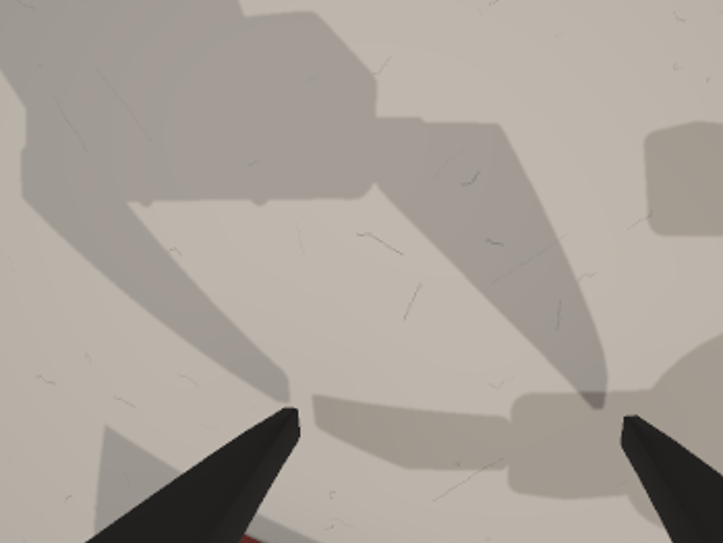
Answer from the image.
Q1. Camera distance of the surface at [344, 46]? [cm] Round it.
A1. The surface at [344, 46] sits about 12 centimetres away.

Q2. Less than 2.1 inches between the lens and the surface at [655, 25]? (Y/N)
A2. N

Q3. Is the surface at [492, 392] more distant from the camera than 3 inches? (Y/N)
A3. Y

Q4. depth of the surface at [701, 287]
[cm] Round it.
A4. Approximately 12 centimetres.

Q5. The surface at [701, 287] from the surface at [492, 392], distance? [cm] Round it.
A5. The distance is about 6 centimetres.

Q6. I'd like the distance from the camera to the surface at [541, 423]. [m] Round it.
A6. Looks like 0.13 metres.

